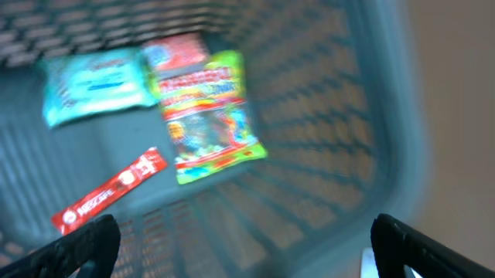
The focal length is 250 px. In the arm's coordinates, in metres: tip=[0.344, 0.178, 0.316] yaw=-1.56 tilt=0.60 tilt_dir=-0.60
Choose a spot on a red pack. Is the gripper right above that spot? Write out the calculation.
Red pack: pixel (71, 218)
Going straight down, the gripper lands at: (175, 166)
Error right in the image ≈ -0.128 m
Error up in the image ≈ -0.066 m
Image right, in the arm's axes = (cos(yaw), sin(yaw)) = (cos(-1.56), sin(-1.56)) = (0.011, -1.000)
Image up, in the arm's axes = (-sin(yaw), cos(yaw)) = (1.000, 0.011)
Move = error right · image right + error up · image up = -0.128 · (0.011, -1.000) + (-0.066) · (1.000, 0.011) = (-0.067, 0.127) m
Target = tip + move = (0.344, 0.178) + (-0.067, 0.127) = (0.277, 0.305) m
Distance to move = √((-0.067)² + 0.127²) = 0.144 m
Lined up (within 0.02 m)? 0.144 ≥ 0.02, so no
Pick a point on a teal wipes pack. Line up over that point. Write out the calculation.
Teal wipes pack: pixel (97, 82)
Going straight down, the gripper lands at: (175, 166)
Error right in the image ≈ -0.101 m
Error up in the image ≈ 0.110 m
Image right, in the arm's axes = (cos(yaw), sin(yaw)) = (cos(-1.56), sin(-1.56)) = (0.011, -1.000)
Image up, in the arm's axes = (-sin(yaw), cos(yaw)) = (1.000, 0.011)
Move = error right · image right + error up · image up = -0.101 · (0.011, -1.000) + 0.110 · (1.000, 0.011) = (0.109, 0.102) m
Target = tip + move = (0.344, 0.178) + (0.109, 0.102) = (0.453, 0.280) m
Distance to move = √(0.109² + 0.102²) = 0.149 m
Lined up before moving (within 0.02 m)? 0.149 ≥ 0.02, so no
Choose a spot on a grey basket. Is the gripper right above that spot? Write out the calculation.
Grey basket: pixel (272, 217)
Going straight down, the gripper lands at: (175, 166)
Error right in the image ≈ 0.076 m
Error up in the image ≈ -0.037 m
Image right, in the arm's axes = (cos(yaw), sin(yaw)) = (cos(-1.56), sin(-1.56)) = (0.011, -1.000)
Image up, in the arm's axes = (-sin(yaw), cos(yaw)) = (1.000, 0.011)
Move = error right · image right + error up · image up = 0.076 · (0.011, -1.000) + (-0.037) · (1.000, 0.011) = (-0.036, -0.076) m
Target = tip + move = (0.344, 0.178) + (-0.036, -0.076) = (0.308, 0.102) m
Distance to move = √((-0.036)² + (-0.076)²) = 0.084 m
Lined up (within 0.02 m)? 0.084 ≥ 0.02, so no
